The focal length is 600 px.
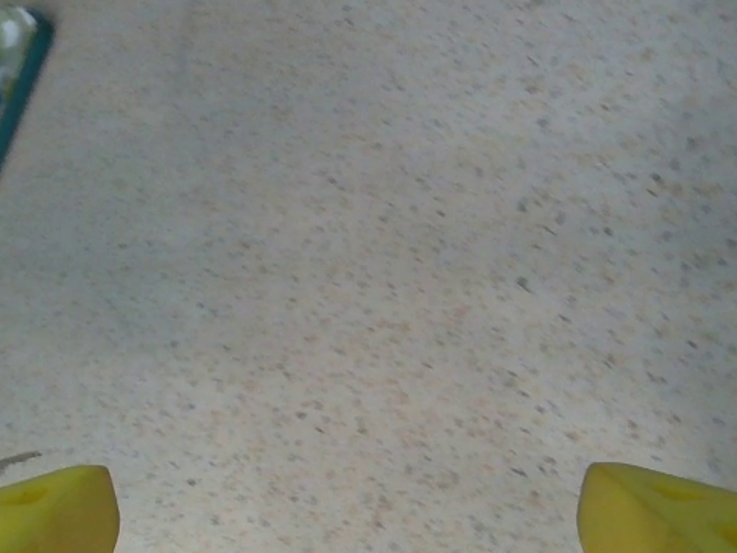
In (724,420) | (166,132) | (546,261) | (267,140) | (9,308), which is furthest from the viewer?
(9,308)

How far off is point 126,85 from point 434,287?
310 mm

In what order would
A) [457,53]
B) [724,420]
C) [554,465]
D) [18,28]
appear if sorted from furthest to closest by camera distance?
[18,28] → [457,53] → [554,465] → [724,420]

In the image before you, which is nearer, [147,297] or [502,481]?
[502,481]

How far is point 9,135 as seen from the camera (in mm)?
506

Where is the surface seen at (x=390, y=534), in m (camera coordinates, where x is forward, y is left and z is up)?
(0.224, -0.008, -0.097)

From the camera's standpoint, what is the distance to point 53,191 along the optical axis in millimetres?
438

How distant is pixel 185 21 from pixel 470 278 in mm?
300

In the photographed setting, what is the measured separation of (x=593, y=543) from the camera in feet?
0.30

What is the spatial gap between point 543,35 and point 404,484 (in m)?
0.19

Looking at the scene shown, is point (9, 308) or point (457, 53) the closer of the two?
point (457, 53)

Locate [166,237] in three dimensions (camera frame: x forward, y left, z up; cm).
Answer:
(34.9, 12.1, 2.4)

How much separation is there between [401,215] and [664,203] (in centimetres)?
10.4

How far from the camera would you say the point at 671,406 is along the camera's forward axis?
190mm

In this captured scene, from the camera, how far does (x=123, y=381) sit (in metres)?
0.33

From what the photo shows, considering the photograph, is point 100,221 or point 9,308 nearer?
point 100,221

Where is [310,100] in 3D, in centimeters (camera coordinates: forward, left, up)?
(31.8, 3.2, 9.5)

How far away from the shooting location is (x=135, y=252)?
35.9 cm

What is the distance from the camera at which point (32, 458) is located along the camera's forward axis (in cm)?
35.2

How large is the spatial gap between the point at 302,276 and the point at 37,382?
0.708 ft

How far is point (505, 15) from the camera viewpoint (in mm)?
268

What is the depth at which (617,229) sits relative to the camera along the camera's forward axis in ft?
0.70

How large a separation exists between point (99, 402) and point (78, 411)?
2.0 cm
